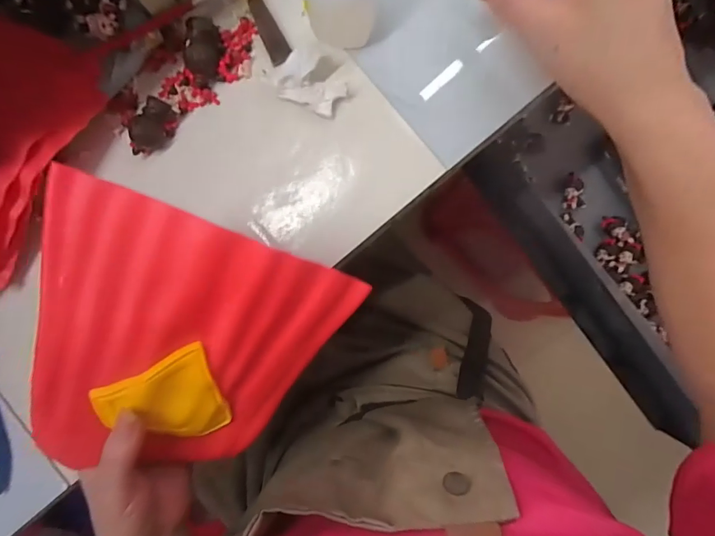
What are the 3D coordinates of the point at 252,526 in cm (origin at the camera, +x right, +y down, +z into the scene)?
(-5.3, 13.2, 20.5)

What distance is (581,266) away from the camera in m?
0.49

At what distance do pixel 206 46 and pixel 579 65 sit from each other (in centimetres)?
24.4

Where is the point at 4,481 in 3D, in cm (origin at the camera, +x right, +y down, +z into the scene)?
(-29.6, 17.9, 32.6)

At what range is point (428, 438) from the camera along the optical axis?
0.25 metres

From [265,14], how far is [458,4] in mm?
137

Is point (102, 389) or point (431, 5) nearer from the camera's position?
point (102, 389)

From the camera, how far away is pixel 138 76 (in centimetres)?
32.6

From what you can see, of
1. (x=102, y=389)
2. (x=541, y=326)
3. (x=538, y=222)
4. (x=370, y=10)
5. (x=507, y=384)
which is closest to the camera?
(x=102, y=389)

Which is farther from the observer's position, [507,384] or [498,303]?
[498,303]

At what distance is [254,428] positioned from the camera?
29.5cm

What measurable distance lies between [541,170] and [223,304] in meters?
0.51

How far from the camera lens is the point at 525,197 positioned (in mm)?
495

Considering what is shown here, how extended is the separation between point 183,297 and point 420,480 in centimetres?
15.9

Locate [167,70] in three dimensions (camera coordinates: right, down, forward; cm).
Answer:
(-14.8, -15.2, 33.2)

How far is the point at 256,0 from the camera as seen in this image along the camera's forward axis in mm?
319

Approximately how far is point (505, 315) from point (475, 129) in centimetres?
81.6

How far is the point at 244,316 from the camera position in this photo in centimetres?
25.0

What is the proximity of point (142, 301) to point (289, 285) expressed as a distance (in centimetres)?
8.3

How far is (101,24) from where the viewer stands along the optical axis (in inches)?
11.83

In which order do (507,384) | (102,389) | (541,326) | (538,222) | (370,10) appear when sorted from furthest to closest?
1. (541,326)
2. (538,222)
3. (507,384)
4. (370,10)
5. (102,389)

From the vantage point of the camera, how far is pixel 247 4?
0.32 meters

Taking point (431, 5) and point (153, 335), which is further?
point (431, 5)
